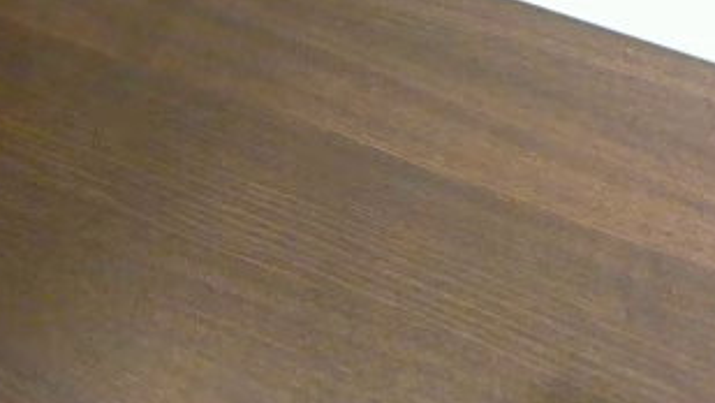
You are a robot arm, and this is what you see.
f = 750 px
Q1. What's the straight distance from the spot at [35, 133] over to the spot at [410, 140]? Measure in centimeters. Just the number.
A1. 26

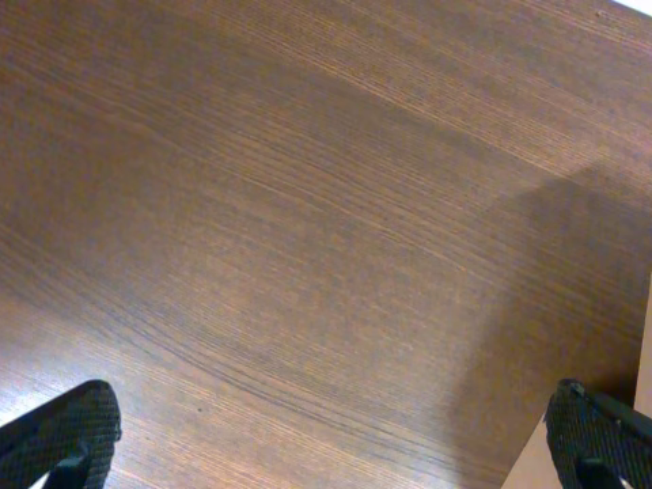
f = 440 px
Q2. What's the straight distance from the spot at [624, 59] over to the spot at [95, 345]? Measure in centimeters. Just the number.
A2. 50

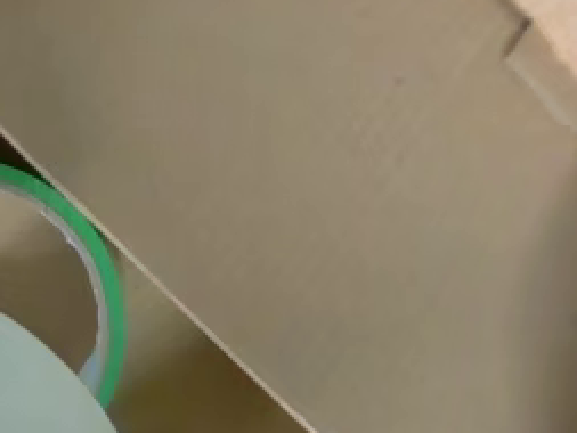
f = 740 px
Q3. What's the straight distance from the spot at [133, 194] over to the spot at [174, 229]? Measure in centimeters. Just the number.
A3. 1

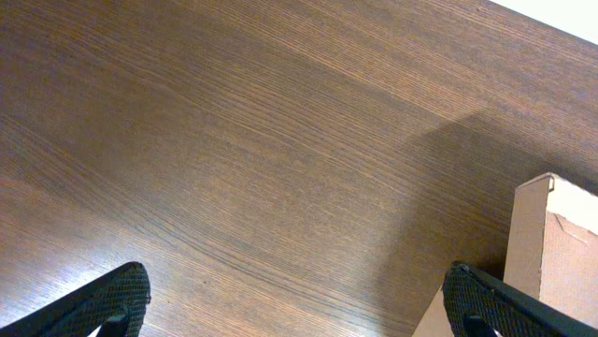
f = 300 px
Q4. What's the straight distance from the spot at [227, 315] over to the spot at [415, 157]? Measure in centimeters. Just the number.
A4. 30

